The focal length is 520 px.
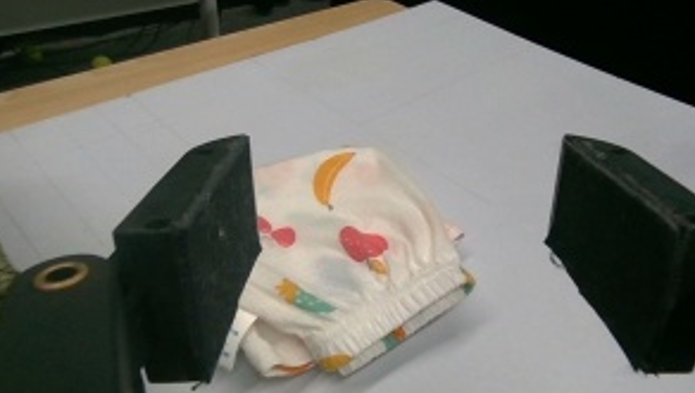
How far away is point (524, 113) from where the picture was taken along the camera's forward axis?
45.4 cm

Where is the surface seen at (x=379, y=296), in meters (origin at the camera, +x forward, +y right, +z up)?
(0.257, 0.016, -0.050)

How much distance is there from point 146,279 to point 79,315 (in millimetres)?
12

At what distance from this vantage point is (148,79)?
0.491 meters

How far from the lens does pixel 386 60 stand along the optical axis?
0.516 metres

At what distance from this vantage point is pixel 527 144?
0.415m

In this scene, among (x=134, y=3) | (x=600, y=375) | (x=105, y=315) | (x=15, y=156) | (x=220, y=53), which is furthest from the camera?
(x=134, y=3)

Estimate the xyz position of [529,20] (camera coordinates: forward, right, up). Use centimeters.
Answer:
(99.4, 35.7, 34.4)

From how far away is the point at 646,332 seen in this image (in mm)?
80

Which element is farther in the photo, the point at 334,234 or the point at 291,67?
the point at 291,67

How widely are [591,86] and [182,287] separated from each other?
20.19 inches

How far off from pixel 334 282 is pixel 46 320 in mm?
206

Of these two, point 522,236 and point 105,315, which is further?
point 522,236

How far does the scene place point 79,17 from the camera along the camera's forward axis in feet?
5.226

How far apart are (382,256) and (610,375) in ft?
0.434

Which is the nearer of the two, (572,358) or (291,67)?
(572,358)

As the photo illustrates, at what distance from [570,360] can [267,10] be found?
7.771 feet

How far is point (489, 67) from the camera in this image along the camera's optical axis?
51.9cm

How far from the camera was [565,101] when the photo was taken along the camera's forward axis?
1.554 ft

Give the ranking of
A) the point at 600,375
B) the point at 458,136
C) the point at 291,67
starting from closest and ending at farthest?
the point at 600,375
the point at 458,136
the point at 291,67

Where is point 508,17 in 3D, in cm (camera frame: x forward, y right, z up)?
(104.0, 32.8, 36.4)

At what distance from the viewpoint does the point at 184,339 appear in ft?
0.264

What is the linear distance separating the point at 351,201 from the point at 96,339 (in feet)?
0.866
